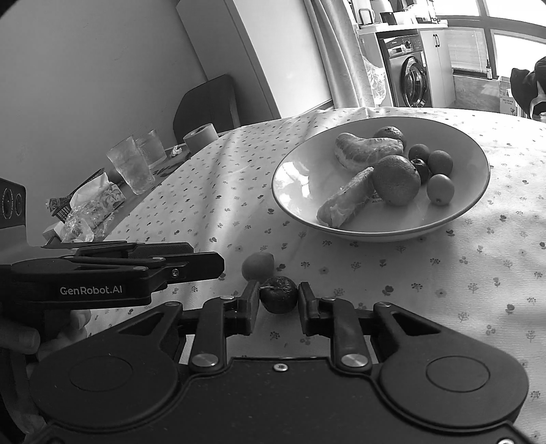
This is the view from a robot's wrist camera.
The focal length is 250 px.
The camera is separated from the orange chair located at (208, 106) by 1111 mm.
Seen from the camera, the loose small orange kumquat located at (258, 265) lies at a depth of 193 mm.
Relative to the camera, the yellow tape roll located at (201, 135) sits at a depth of 549 mm.
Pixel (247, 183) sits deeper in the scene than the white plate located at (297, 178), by 86 mm.
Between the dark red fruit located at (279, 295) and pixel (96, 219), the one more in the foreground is the dark red fruit located at (279, 295).
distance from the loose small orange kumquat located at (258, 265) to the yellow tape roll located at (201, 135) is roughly 460 mm
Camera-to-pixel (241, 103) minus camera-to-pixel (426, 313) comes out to 995 mm.
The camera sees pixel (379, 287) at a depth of 160 mm.
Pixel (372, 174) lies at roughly 201 mm from the camera.
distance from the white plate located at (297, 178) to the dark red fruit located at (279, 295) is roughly 157 mm
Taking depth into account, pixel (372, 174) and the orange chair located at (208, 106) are 1140 mm apart.
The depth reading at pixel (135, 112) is 1091 mm.
